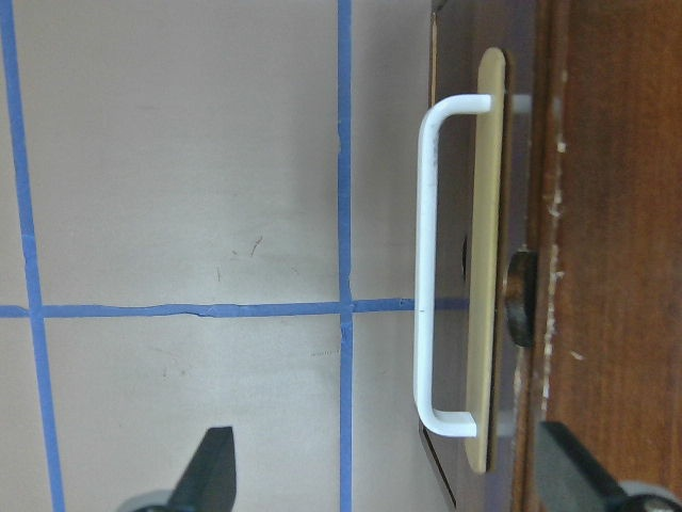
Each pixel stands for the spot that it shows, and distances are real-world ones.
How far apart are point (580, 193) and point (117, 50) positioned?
33.2 centimetres

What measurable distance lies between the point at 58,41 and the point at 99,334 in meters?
0.221

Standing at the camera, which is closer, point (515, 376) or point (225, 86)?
point (515, 376)

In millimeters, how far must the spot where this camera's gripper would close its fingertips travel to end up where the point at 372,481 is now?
305

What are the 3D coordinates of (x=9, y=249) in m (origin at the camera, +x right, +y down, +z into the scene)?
(-0.256, -0.007, 0.377)

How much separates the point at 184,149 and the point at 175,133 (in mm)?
13

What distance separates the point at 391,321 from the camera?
16.05 inches

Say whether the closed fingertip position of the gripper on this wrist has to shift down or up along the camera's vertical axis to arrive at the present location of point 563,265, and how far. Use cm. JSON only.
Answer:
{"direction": "up", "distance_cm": 5.5}

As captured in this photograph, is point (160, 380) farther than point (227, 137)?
Yes

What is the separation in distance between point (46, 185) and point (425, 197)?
0.978 ft

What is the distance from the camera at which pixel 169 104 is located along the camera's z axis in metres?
0.367

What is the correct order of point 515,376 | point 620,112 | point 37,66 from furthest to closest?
point 37,66 > point 515,376 > point 620,112

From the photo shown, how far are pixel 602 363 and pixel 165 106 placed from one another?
0.329 m

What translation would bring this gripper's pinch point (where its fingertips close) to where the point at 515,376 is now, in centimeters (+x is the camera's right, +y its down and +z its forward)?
(5.8, -0.9, 4.3)

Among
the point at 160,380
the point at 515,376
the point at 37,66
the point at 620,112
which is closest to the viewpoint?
the point at 620,112

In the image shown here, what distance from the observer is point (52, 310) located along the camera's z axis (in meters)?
0.388

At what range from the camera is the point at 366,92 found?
374mm

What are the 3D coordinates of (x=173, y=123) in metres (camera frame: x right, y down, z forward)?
(-0.128, -0.101, 0.369)

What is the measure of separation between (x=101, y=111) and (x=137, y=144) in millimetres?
34

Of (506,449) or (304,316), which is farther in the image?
(304,316)

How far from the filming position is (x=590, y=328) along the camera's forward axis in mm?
188

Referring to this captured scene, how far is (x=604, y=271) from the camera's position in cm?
18.4

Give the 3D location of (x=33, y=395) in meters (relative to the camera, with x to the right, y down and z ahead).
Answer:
(-0.251, 0.111, 0.398)

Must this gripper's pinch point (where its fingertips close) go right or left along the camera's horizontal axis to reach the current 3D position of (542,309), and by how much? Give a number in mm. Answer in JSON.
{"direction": "right", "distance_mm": 63}

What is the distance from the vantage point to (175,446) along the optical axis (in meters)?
0.414

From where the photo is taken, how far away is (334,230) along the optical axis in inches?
15.41

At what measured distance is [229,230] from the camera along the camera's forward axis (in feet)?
1.267
